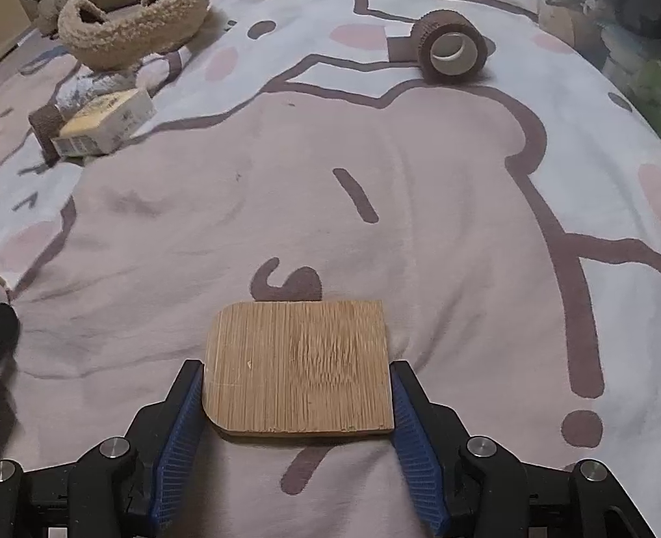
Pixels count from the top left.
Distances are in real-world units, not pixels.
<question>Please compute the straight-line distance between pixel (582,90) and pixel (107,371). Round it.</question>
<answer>Estimated: 0.29 m.</answer>
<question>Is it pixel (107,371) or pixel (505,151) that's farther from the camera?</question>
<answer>Pixel (505,151) lies farther out.</answer>
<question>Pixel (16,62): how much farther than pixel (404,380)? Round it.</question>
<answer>Looks like 0.42 m.</answer>
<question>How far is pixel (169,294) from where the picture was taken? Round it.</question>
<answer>It's 0.15 m away.</answer>
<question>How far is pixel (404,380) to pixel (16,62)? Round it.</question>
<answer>Around 0.87 m, point to point.</answer>
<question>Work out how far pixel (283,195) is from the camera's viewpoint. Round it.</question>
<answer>0.17 m from the camera.</answer>
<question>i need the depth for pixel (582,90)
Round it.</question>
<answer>Approximately 0.19 m.</answer>
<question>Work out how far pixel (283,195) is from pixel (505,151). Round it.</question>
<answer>Around 0.11 m, point to point.</answer>
